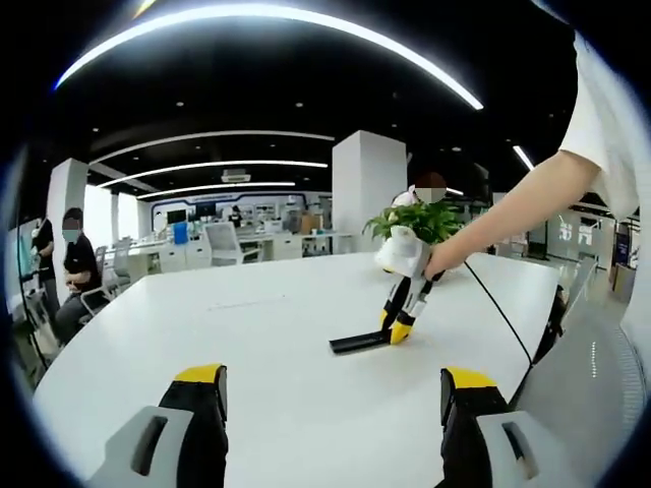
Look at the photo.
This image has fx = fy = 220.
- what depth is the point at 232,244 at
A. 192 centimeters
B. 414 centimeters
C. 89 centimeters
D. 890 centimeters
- A.
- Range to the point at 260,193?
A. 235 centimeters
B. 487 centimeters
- B.
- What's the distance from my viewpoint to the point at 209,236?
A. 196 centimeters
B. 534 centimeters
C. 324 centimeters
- A.
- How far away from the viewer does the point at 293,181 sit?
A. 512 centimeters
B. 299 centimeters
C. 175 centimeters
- A.
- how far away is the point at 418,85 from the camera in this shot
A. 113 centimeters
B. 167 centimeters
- B.
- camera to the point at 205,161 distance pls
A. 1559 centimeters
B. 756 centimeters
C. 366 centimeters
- C.
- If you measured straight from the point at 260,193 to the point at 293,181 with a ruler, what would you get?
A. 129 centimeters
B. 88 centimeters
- B.
